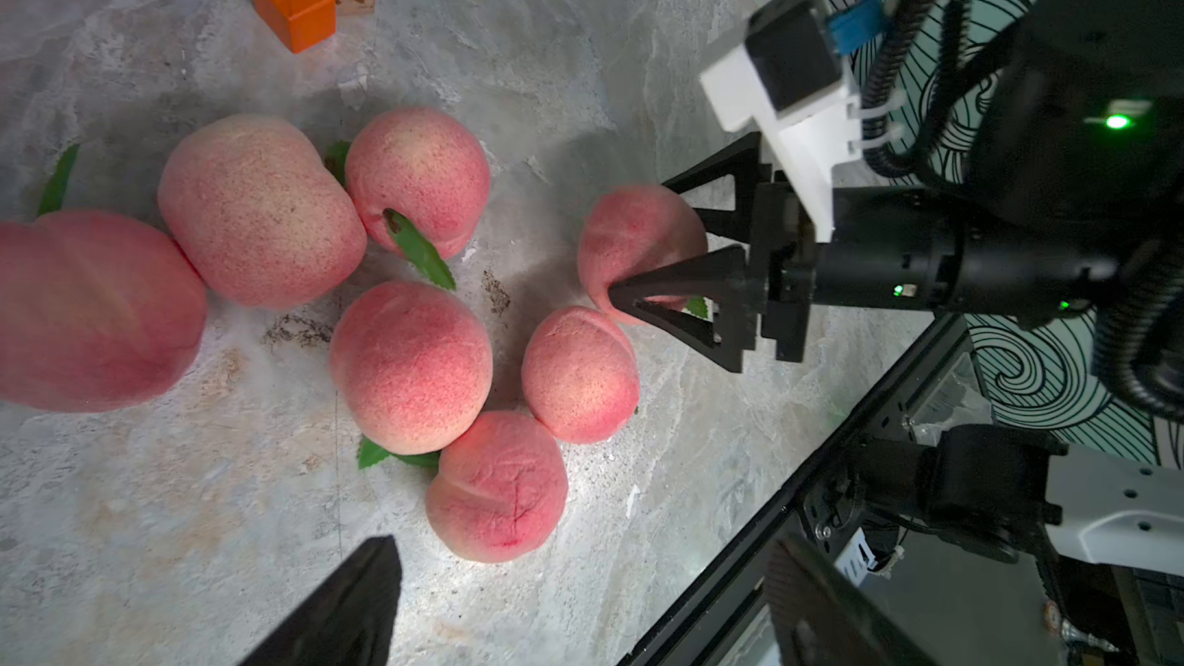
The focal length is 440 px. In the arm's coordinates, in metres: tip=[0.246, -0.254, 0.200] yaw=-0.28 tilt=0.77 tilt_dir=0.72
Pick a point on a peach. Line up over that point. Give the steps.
Peach: pixel (499, 485)
Spot straight below the gripper: (446, 453)
Offset right in the picture ≈ 0.020 m
Offset up in the picture ≈ -0.012 m
Picture right, in the arm's axes = (cos(yaw), sin(yaw)) = (cos(-0.28), sin(-0.28)) = (0.961, -0.276)
Picture up, in the arm's axes = (-sin(yaw), cos(yaw)) = (0.276, 0.961)
Move = offset right × picture right + offset up × picture up = 0.020 × (0.961, -0.276) + (-0.012) × (0.276, 0.961) = (0.016, -0.017) m
New position = tip + move = (0.246, -0.254) + (0.016, -0.017) = (0.262, -0.271) m
Length of the move = √(0.016² + (-0.017)²) = 0.023 m
Lined up before the move (within 0.02 m)? 0.023 ≥ 0.02, so no
